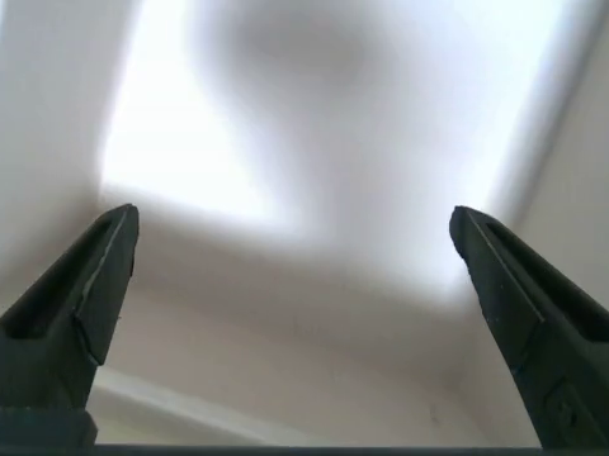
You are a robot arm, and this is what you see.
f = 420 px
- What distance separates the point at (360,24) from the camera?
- 308 mm
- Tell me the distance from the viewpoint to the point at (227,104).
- 327 mm
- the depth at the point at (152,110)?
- 329 mm
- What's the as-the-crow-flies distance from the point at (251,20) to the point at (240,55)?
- 26 mm
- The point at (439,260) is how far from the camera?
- 344 mm
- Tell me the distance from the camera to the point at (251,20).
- 315 mm
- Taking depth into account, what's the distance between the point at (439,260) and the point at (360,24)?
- 192 mm
